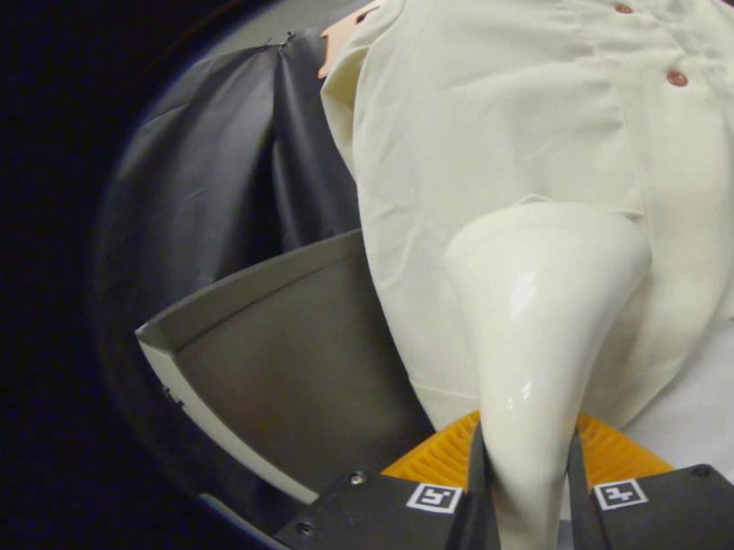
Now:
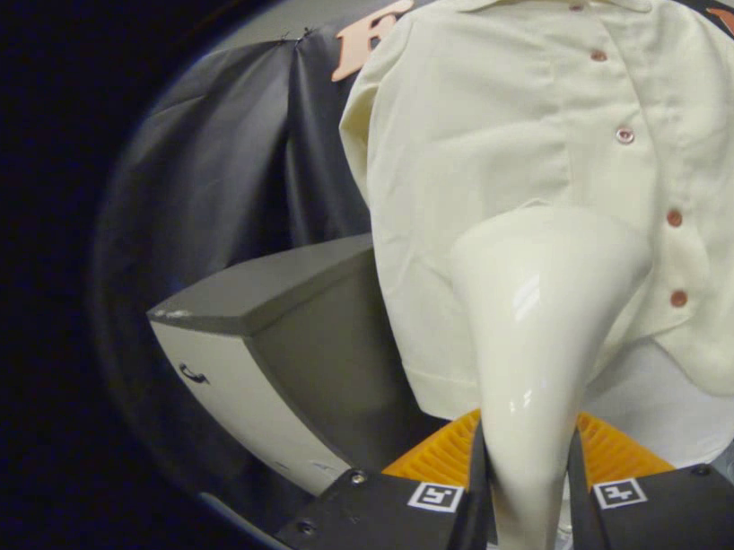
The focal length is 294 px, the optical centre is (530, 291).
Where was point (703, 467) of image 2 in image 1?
on the gripper
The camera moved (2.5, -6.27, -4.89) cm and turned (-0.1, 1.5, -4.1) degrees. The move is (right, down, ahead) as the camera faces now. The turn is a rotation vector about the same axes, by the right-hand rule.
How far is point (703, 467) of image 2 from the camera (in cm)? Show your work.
Same point in image 1: it moves with the camera, so can't triangulate
Estimated depth ≈ 6.5 cm
